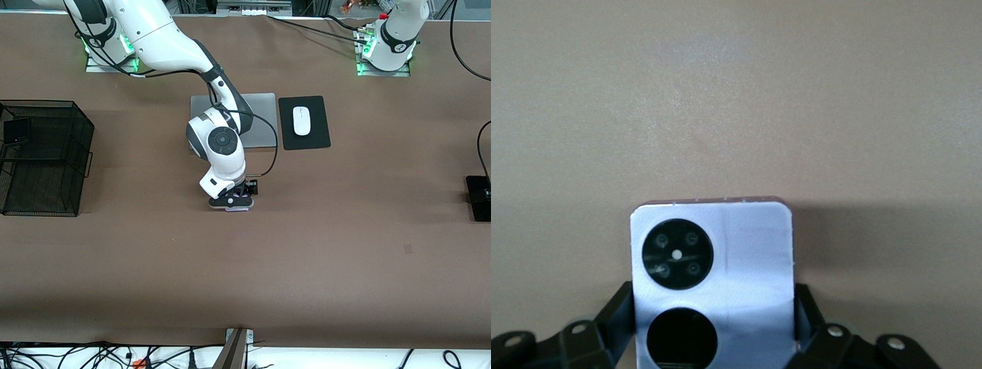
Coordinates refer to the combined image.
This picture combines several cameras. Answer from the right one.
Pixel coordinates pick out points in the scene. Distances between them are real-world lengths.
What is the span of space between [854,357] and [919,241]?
7.3 centimetres

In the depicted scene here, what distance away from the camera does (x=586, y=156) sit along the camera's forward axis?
0.502ft

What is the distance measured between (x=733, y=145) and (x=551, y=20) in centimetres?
11.5

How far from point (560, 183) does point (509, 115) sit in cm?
4.5

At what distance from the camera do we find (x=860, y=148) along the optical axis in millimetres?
146

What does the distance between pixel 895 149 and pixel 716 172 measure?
3.49 inches

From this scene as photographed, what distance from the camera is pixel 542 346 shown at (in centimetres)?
10.6

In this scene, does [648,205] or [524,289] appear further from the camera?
[524,289]

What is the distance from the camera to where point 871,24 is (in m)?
0.14

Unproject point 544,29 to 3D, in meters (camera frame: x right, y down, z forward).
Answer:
(-0.100, -0.081, 0.152)

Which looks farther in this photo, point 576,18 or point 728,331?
point 576,18

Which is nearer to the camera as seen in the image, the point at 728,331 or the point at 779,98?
the point at 728,331

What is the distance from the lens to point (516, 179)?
0.15 meters

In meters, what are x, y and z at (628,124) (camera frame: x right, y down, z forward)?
(-0.056, -0.031, 0.151)

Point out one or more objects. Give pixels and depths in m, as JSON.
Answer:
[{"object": "lavender flip phone", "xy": [744, 254], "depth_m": 0.126}]

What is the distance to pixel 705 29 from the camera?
0.485 ft

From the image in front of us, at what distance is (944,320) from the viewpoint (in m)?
0.15

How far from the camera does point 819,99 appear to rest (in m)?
0.15
